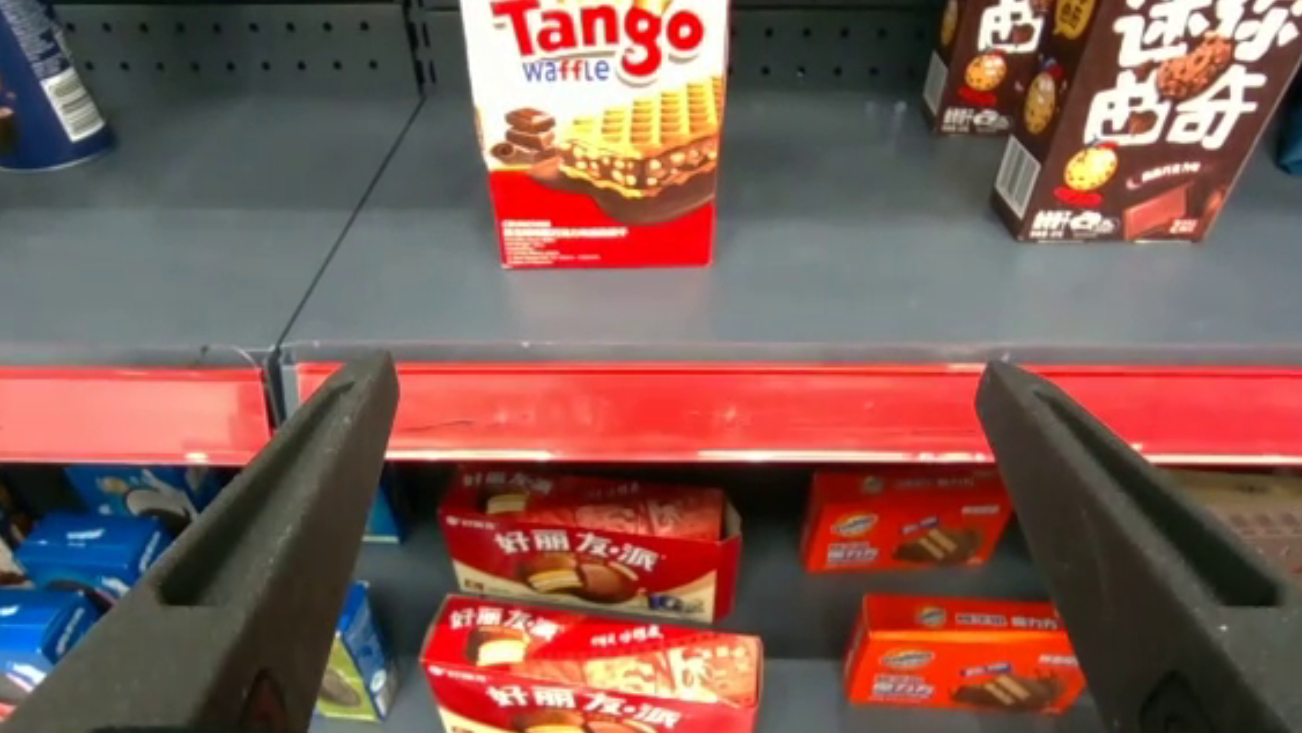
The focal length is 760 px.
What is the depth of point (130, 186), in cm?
41.6
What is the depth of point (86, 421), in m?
0.314
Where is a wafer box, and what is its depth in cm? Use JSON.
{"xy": [604, 126], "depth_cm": 30.0}
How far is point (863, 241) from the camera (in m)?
0.356
